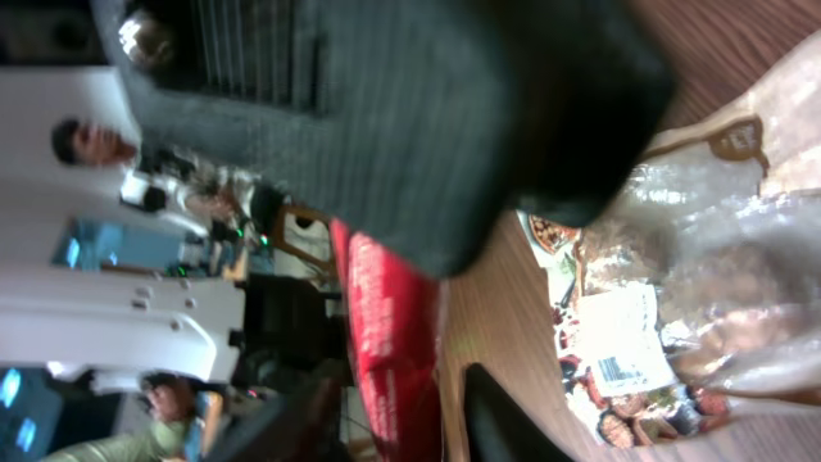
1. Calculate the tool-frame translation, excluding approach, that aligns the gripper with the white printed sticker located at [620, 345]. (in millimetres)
Move the gripper 100 mm right and 60 mm down.
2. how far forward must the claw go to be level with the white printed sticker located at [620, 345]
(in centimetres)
8.3 cm in the pointing direction.
